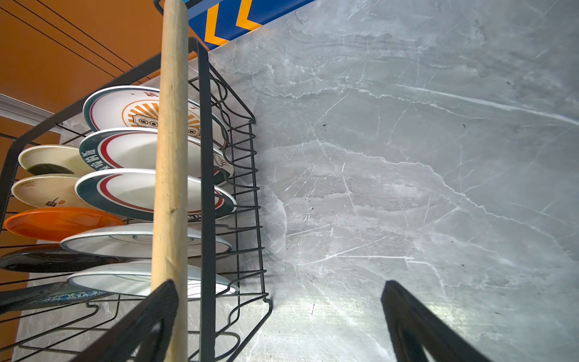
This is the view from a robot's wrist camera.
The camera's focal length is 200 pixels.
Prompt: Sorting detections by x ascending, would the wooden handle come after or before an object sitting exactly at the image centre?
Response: before

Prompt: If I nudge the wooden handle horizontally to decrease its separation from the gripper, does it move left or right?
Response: right

